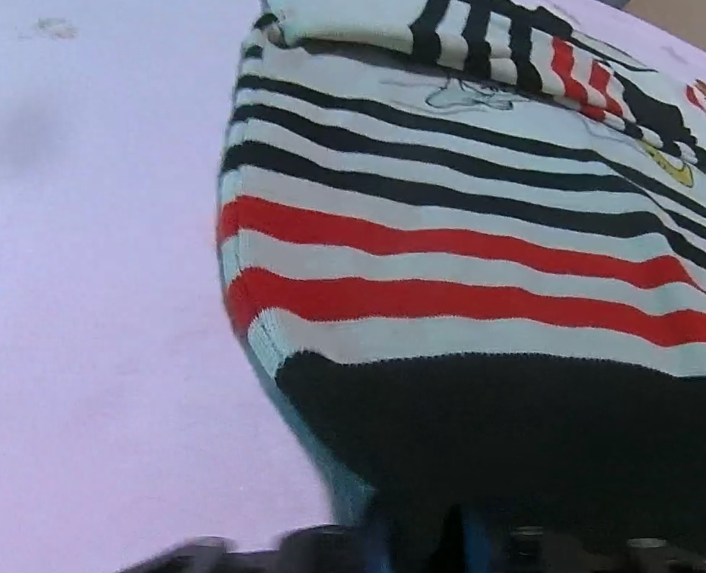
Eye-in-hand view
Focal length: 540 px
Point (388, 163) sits 255 millimeters from the camera.
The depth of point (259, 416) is 157 millimeters.
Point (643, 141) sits 373 millimeters from the camera.
